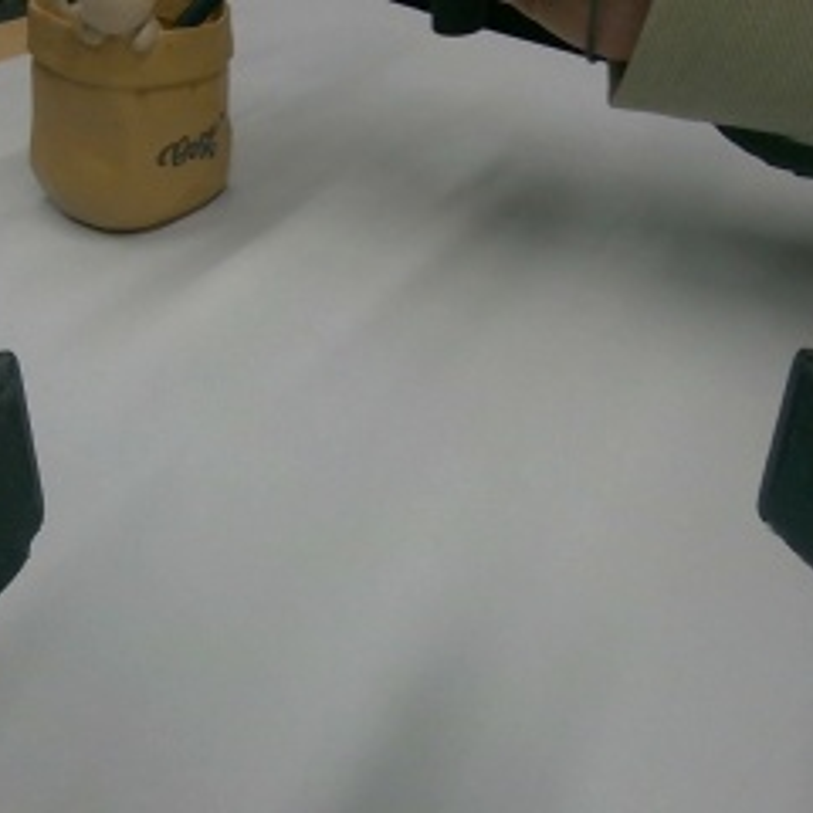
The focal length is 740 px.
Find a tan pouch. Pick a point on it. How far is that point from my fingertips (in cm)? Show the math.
Where the fingertips would meet: pixel (381, 375), depth ≈ 10.8 cm
Tan pouch: pixel (130, 137), depth ≈ 27.6 cm
Ahead = object depth - fingertip depth = 27.6 - 10.8 = 16.8 cm
Right of the fingertips ≈ -8.7 cm
Down from the fingertips ≈ -9.7 cm
Distance = sqrt(ahead^2 + right^2 + down^2) = sqrt(16.8^2 + (-8.7)^2 + (-9.7)^2) = 21.3 cm
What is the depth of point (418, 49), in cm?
51.4
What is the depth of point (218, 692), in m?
0.174
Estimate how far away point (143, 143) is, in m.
0.280
